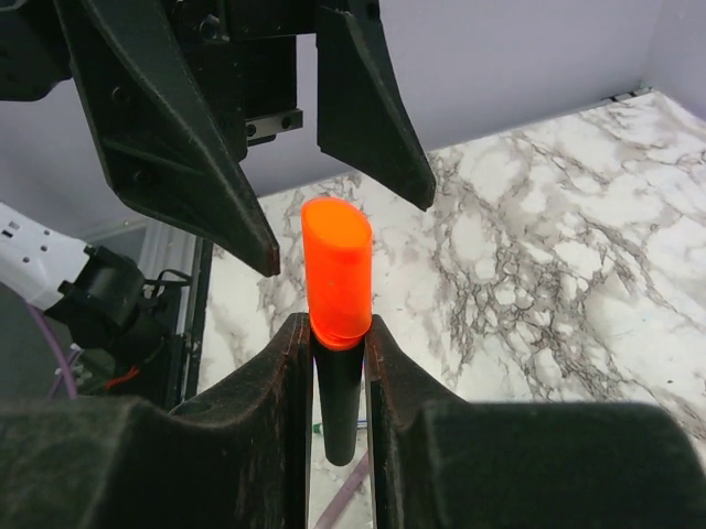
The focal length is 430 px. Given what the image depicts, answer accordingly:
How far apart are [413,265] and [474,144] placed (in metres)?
0.250

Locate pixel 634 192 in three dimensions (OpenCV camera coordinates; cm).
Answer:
(34.5, -9.3, 53.1)

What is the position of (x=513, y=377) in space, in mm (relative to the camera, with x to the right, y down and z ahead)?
(152, 106, 416)

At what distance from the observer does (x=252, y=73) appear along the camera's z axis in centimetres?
18.2

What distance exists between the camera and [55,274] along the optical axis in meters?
0.401

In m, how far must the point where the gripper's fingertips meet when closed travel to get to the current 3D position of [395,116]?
0.083

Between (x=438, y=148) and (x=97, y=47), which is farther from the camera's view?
(x=438, y=148)

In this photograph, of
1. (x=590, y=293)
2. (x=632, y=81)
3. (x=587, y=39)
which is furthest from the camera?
(x=632, y=81)

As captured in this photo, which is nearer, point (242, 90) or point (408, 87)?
point (242, 90)

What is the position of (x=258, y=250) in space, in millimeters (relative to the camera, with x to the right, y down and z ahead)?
(-29, -5, 130)

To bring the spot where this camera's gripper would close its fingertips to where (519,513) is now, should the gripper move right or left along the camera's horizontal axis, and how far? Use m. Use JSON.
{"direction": "right", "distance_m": 0.017}

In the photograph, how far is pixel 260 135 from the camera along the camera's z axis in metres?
0.198

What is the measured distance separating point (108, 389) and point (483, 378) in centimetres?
42.5

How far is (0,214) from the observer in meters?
0.381

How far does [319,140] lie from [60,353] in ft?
1.204

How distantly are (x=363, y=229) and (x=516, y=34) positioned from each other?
64.6 centimetres

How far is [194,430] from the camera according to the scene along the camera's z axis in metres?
0.043

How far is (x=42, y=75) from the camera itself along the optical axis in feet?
0.723

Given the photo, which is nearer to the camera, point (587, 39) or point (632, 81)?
point (587, 39)

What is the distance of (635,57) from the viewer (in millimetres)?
670

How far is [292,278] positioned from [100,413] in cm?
53.3

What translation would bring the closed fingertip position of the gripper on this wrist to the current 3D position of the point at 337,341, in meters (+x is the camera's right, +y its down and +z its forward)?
(0.000, 0.001, -0.028)

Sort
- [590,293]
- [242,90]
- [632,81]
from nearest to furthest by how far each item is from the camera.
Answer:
[242,90], [590,293], [632,81]

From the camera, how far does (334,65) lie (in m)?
0.180

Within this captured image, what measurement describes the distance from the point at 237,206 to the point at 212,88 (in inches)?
2.85

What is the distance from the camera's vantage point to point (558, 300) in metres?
0.458

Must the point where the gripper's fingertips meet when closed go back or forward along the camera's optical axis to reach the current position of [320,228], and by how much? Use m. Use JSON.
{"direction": "back", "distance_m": 0.045}
